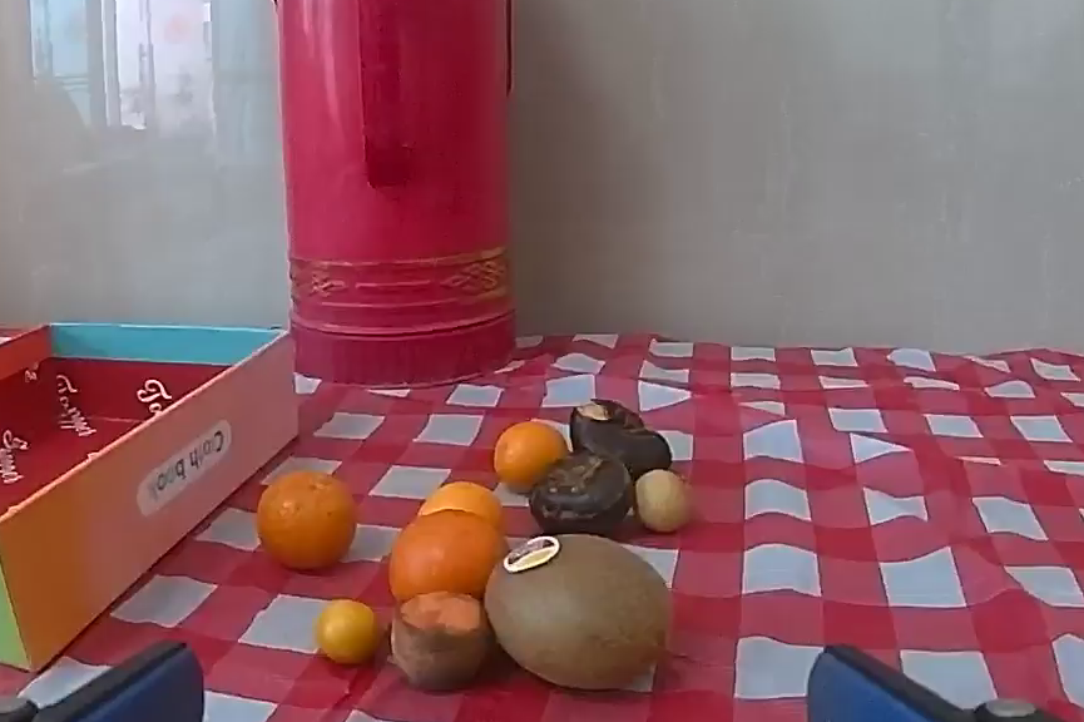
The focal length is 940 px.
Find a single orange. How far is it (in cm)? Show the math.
Pixel: (308, 518)
Edge pixels: (256, 521), (359, 521)
Span in the image = 359 - 256 = 103 px
Real span ~ 3.9 cm
Distance from the camera = focal length * real span / span in the image = 940 * 3.9 / 103 = 35.6 cm
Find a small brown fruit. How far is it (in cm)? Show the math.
Pixel: (442, 641)
Edge pixels: (390, 642), (494, 642)
Span in the image = 494 - 390 = 104 px
Real span ~ 3.0 cm
Distance from the camera = focal length * real span / span in the image = 940 * 3.0 / 104 = 27.1 cm
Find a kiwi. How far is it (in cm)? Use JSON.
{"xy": [580, 612], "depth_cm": 25.9}
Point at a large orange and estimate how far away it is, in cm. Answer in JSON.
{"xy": [446, 559], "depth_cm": 29.0}
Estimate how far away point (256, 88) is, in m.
0.665
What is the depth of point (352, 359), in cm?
54.8
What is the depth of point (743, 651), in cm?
28.7
